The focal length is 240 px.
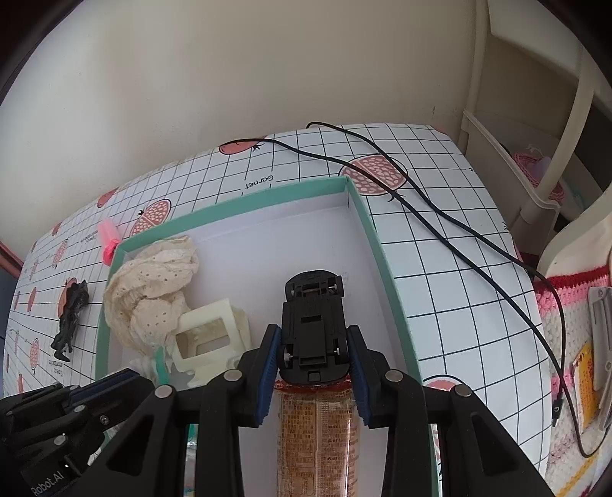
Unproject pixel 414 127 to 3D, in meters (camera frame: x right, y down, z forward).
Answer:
(0.137, -0.186, 0.245)

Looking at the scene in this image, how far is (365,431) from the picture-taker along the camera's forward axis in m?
0.110

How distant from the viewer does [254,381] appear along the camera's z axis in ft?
0.255

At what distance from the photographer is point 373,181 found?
0.192 meters

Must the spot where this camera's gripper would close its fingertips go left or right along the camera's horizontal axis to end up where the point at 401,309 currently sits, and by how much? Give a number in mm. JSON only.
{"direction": "right", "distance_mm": 46}

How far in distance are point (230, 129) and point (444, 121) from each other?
36.4cm

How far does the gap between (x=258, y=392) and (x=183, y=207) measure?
0.229m

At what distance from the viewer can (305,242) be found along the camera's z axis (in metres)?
0.176

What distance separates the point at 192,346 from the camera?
12.9cm

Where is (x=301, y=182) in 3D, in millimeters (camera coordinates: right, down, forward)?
(-6, -66, 170)

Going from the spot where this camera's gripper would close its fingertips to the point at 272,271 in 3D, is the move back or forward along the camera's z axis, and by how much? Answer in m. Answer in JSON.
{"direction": "forward", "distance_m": 0.040}

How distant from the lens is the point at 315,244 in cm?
17.4

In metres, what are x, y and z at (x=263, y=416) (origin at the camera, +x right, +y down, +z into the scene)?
(-0.016, 0.052, 0.070)

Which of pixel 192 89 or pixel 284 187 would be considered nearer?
pixel 284 187

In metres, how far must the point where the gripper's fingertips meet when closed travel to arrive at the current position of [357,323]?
0.032

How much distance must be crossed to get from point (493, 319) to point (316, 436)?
0.141 meters

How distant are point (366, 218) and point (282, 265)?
2.68 inches

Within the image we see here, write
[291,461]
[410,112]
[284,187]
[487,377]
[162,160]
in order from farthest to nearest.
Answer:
1. [162,160]
2. [410,112]
3. [284,187]
4. [487,377]
5. [291,461]

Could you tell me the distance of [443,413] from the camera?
0.201 ft

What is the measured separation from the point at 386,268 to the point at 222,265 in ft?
0.403

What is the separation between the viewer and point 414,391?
68 mm

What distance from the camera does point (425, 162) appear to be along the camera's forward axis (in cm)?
21.0

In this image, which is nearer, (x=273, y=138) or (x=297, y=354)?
(x=297, y=354)

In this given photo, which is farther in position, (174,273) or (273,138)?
(273,138)

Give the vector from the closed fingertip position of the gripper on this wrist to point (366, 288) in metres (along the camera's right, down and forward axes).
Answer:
(0.036, -0.024, 0.023)

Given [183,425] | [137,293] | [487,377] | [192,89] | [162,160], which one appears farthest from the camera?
[162,160]

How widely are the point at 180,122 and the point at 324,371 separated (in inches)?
16.63
